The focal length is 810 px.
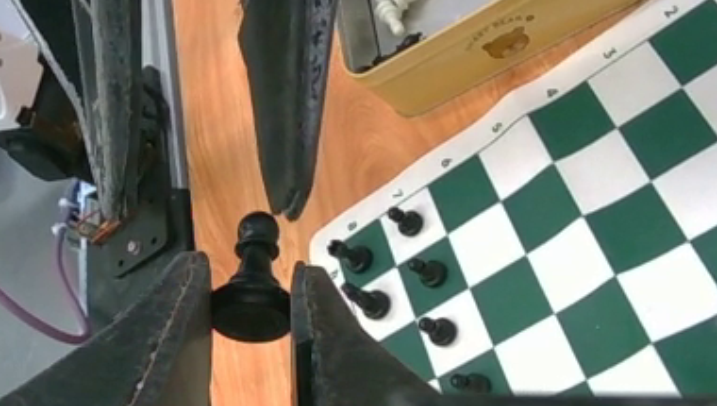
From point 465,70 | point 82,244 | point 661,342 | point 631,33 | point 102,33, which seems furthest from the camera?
point 82,244

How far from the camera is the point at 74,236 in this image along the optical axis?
0.717 meters

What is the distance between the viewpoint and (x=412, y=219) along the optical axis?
19.39 inches

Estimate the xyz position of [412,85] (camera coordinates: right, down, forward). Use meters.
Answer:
(0.032, -0.071, 0.496)

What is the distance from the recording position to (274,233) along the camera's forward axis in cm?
15.5

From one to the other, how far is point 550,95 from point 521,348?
0.474 feet

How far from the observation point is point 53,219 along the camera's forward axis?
29.57 inches

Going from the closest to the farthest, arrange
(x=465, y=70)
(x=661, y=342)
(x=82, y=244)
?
(x=661, y=342)
(x=465, y=70)
(x=82, y=244)

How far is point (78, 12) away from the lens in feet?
0.565

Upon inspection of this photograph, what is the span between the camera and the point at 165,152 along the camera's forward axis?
0.672m

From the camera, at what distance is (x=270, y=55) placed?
0.169 meters

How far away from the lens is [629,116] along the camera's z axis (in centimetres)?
43.8

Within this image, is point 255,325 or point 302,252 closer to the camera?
point 255,325

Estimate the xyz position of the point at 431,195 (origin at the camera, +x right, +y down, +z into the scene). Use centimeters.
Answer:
(4.3, -0.5, 49.6)

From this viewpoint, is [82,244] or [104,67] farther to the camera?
[82,244]

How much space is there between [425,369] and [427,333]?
0.023 meters

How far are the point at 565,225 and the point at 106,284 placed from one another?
1.274 feet

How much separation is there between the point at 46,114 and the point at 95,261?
0.490 ft

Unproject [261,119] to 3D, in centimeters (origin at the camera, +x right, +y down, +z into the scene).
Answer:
(-2.1, -1.8, 17.3)

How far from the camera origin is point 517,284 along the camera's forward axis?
1.449 feet

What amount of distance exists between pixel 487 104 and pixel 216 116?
0.835ft

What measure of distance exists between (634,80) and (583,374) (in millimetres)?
158
